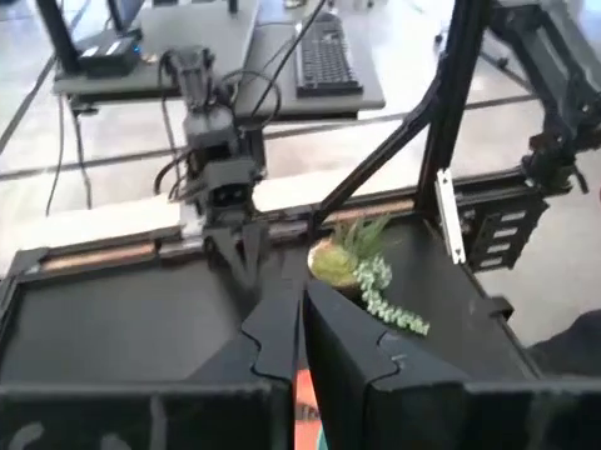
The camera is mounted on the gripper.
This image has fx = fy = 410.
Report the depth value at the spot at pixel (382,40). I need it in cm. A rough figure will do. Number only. 358
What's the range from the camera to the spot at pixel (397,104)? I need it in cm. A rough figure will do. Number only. 277
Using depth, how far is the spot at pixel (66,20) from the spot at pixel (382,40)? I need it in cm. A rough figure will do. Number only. 320
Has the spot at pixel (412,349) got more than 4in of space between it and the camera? No
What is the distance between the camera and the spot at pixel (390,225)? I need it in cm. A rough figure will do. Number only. 74
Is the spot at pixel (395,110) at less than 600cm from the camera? Yes
